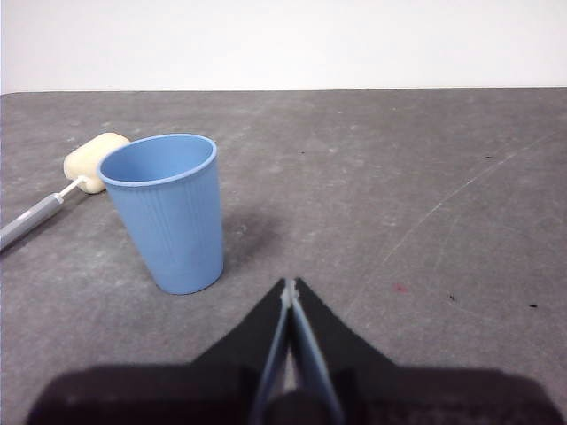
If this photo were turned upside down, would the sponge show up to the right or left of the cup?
right
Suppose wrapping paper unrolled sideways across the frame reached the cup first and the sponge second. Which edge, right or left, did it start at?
right
